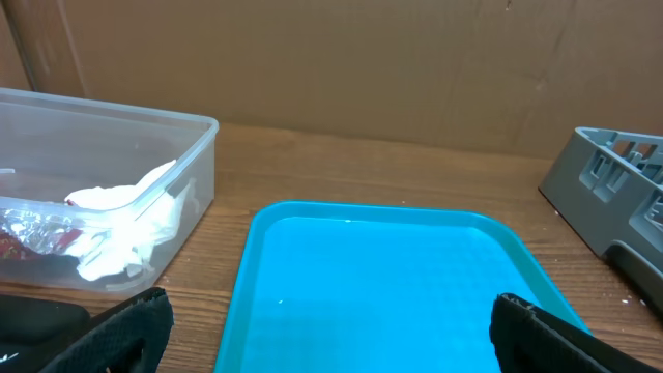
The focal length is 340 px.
- Relative to the gripper, is the foil wrapper on the left? Format: JSON
- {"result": true}
- find the forward offset of the foil wrapper from the fingertips along the tool axis
Report lengths in centimeters. Roughly is fine. Format: JSON
- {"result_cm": 14}
